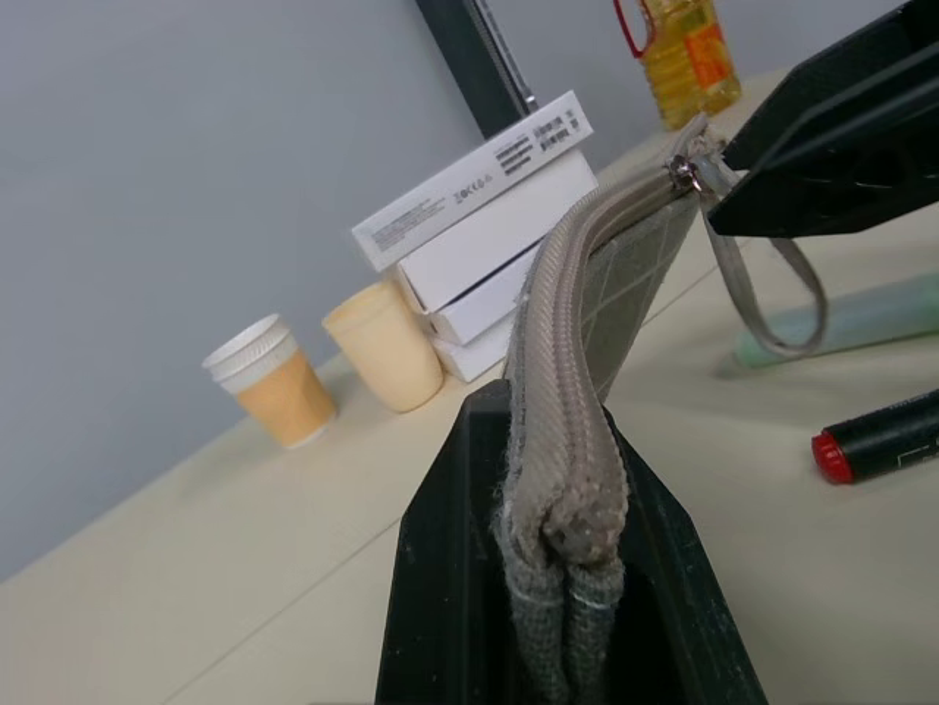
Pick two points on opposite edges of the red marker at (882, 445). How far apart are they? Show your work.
True size ≈ 1.8 cm
Opposite edges: (872, 413), (891, 470)
Size in pixels = sqrt((891 - 872)^2 + (470 - 413)^2) = 60 px
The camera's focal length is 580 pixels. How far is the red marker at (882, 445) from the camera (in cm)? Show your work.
Distance = focal length * true size / size in pixels = 580 * 1.8 / 60 = 17.4 cm
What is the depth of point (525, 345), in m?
0.072
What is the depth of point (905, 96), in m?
0.108
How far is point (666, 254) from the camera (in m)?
0.140
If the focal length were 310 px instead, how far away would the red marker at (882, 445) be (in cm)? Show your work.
Distance = focal length * true size / size in pixels = 310 * 1.8 / 60 = 9.3 cm
